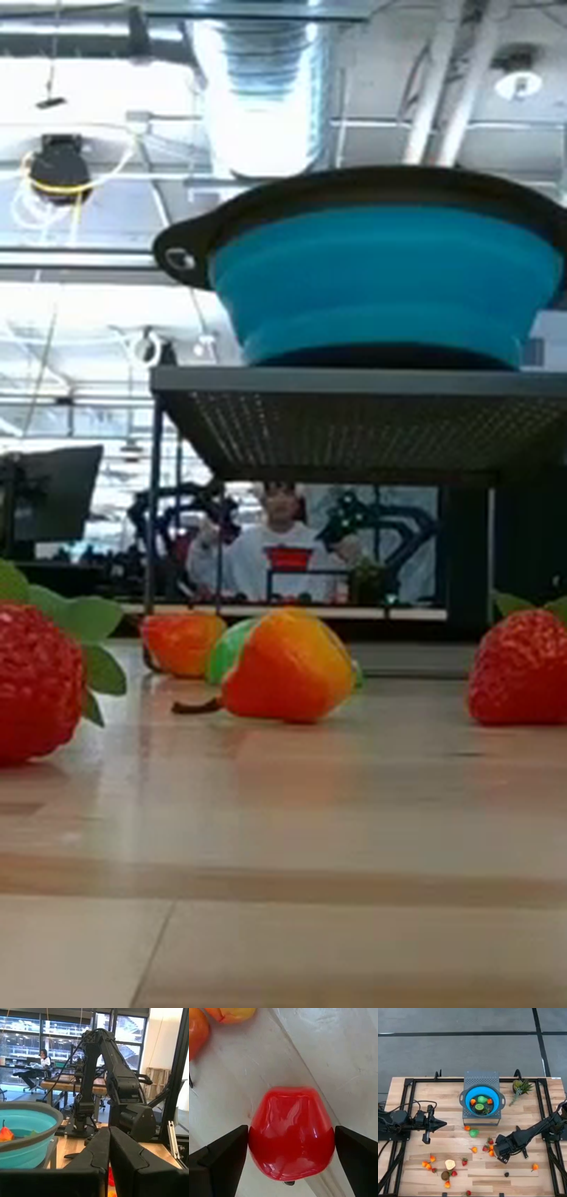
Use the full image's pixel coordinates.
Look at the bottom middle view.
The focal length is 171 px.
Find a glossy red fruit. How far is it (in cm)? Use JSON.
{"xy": [291, 1134], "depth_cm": 9.2}
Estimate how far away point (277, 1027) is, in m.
0.10
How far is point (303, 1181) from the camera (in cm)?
13.0
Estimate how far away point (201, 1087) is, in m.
0.11
